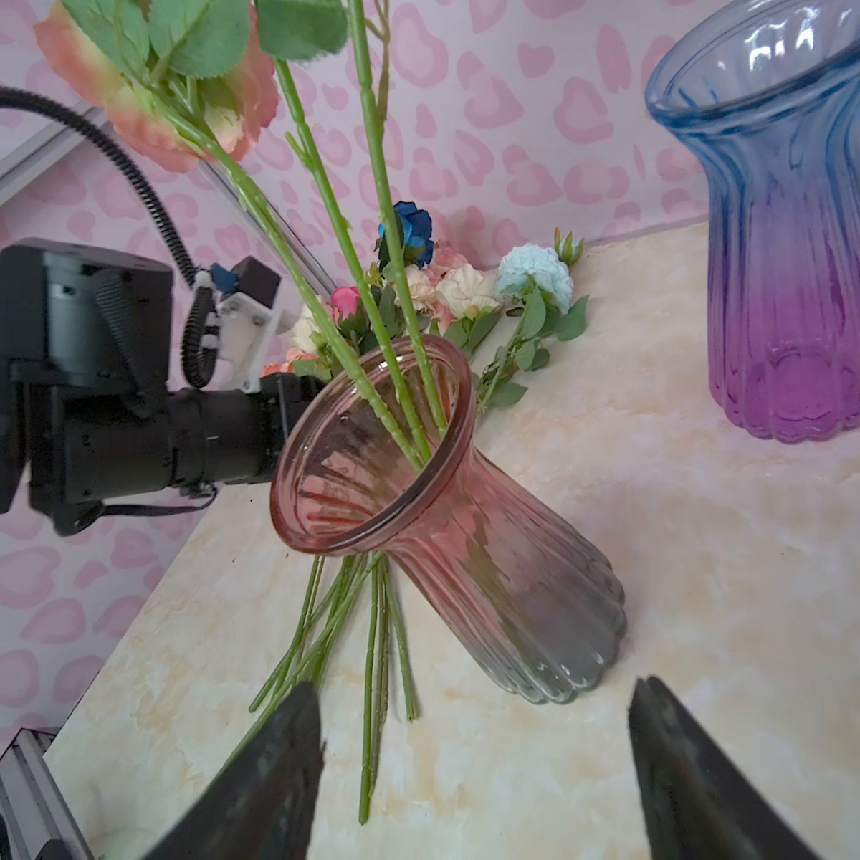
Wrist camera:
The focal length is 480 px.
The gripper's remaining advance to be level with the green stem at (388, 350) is 14.4 centimeters.
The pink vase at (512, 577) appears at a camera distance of 23.3 centimeters.
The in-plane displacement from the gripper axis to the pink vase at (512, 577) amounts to 2.2 centimeters to the right and 7.7 centimeters down.
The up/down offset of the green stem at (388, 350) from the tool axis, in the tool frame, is 2.1 centimeters up.
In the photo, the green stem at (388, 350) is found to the left of the gripper.
